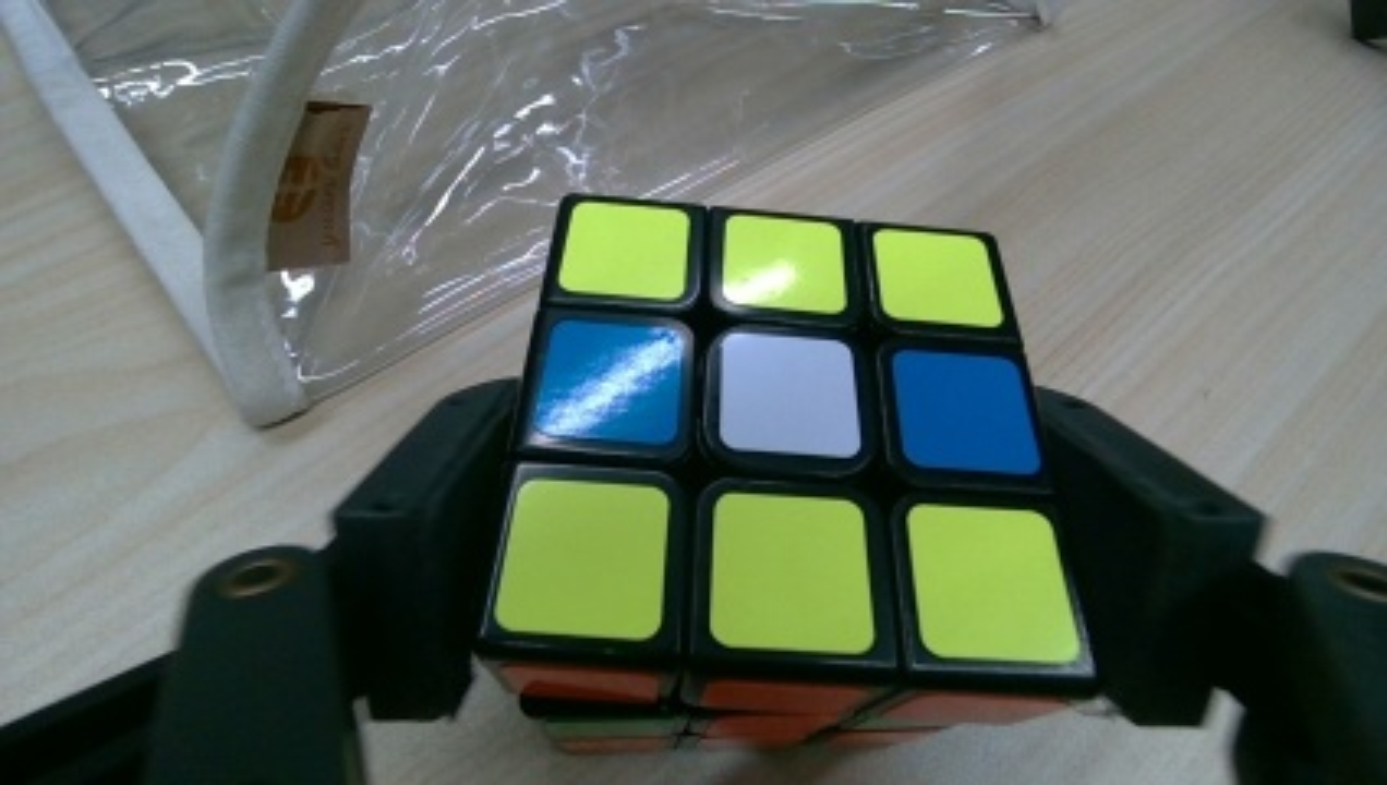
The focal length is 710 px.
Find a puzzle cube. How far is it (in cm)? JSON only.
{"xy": [783, 570], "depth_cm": 6.0}
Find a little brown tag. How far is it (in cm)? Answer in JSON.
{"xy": [309, 214], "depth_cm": 13.0}
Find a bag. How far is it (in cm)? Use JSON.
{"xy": [538, 99], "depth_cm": 18.6}
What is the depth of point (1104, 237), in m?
0.18
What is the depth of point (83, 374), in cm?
13.5
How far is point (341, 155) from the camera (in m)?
0.13
